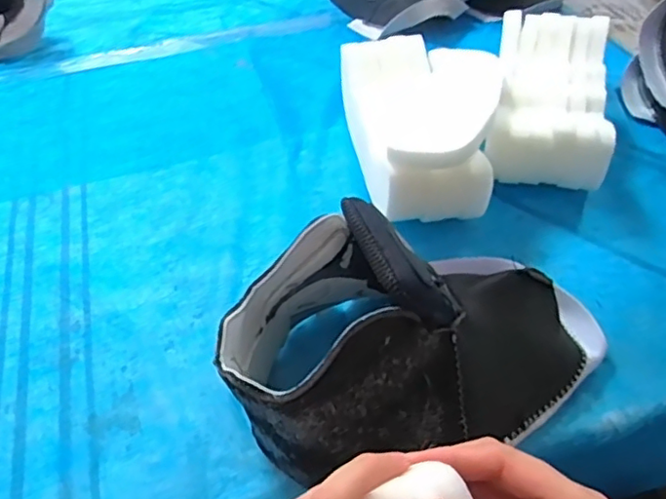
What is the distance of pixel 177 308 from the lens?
20.70 inches

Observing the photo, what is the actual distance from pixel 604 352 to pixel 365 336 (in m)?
0.230

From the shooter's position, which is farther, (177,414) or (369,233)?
(177,414)

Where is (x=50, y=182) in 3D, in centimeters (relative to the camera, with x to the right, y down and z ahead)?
(-32.3, -7.6, 65.6)

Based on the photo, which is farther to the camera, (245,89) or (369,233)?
(245,89)

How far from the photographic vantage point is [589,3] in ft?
2.953

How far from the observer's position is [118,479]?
412 millimetres

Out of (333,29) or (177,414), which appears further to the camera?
(333,29)

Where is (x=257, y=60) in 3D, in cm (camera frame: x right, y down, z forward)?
(-10.8, -26.3, 83.6)

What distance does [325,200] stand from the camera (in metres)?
0.623

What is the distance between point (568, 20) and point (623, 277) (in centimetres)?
32.0

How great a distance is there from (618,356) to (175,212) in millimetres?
429

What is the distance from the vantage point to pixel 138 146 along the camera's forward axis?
2.287ft

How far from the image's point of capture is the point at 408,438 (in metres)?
0.376

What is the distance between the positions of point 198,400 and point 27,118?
1.649 feet

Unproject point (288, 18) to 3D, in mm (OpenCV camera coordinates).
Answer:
(-73, -356, 930)

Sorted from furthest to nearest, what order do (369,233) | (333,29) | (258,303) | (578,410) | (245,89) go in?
(333,29) > (245,89) > (578,410) > (258,303) > (369,233)

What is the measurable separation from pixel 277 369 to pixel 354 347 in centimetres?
16.2

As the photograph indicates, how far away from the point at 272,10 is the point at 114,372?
678mm

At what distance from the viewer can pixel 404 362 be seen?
35.2 cm

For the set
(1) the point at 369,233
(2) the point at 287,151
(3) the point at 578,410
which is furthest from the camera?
(2) the point at 287,151

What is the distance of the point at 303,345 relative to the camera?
0.499 metres

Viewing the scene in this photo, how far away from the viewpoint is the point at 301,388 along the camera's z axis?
335mm
